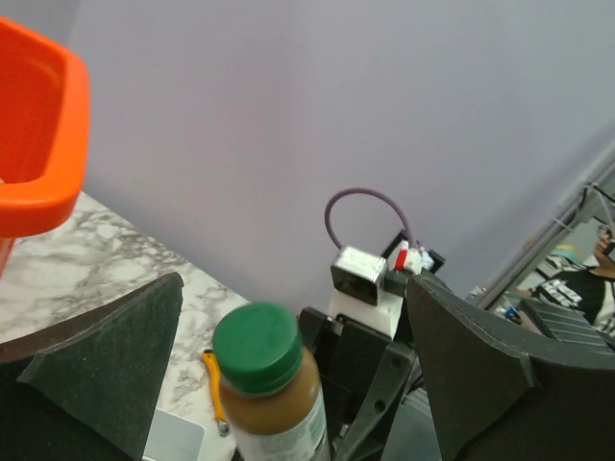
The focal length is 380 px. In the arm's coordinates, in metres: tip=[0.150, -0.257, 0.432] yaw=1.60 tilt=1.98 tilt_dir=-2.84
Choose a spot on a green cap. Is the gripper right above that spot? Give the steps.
Green cap: pixel (257, 338)
Where the gripper would land: (245, 353)
Gap right in the image ≈ 0.003 m
Gap up in the image ≈ 0.008 m
Image right, in the arm's axes = (cos(yaw), sin(yaw)) = (cos(1.60), sin(1.60)) = (-0.029, 1.000)
Image up, in the arm's axes = (-sin(yaw), cos(yaw)) = (-1.000, -0.029)
Move = gap right × image right + gap up × image up = 0.003 × (-0.029, 1.000) + 0.008 × (-1.000, -0.029) = (-0.008, 0.003) m
New position = tip + move = (0.150, -0.257) + (-0.008, 0.003) = (0.142, -0.254) m
Length of the move = √((-0.008)² + 0.003²) = 0.009 m
Lined up (within 0.02 m)? 0.009 < 0.02, so yes
